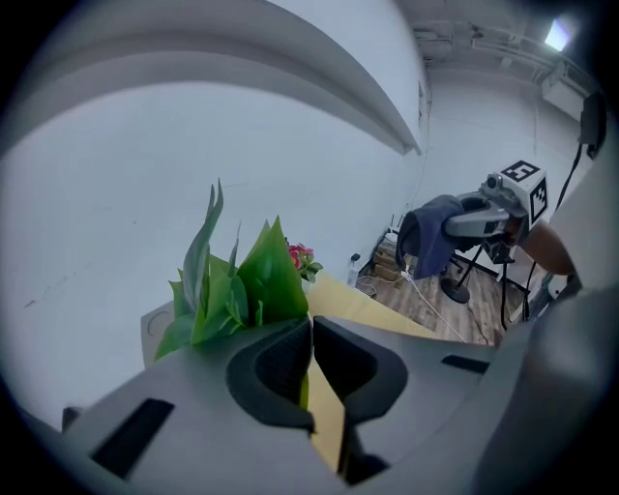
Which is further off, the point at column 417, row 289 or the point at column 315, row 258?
the point at column 417, row 289
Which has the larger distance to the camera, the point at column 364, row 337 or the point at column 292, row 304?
the point at column 292, row 304
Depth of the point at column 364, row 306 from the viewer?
0.411 m
